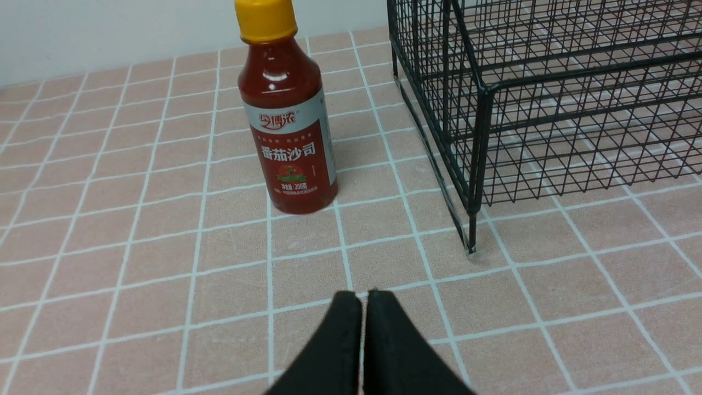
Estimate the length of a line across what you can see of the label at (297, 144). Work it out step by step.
Real size ≈ 4.6 cm
Edges: (258, 152), (330, 139)
Apparent size = √((330 − 258)² + (152 − 139)²) = 73 px
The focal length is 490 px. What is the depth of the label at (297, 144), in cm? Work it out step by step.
Depth = focal length × real size / apparent size = 490 × 4.6 / 73 = 30.9 cm
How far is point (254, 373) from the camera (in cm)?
25.5
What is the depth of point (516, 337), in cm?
25.7
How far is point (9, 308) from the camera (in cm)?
30.2
